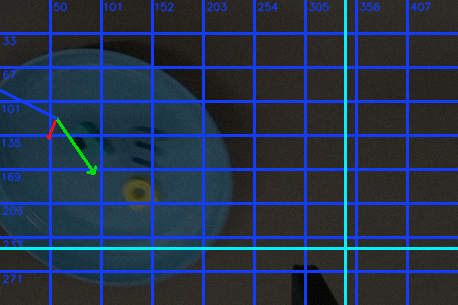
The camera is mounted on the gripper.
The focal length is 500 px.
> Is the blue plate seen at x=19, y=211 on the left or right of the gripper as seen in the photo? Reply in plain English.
The lateral correction needed for the blue plate seen at x=19, y=211 is to the left.
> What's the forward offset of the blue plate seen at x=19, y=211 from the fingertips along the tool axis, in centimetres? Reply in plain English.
Only counting the approach direction, the blue plate seen at x=19, y=211 is forward of the fingertip plane by 23.9 centimeters.
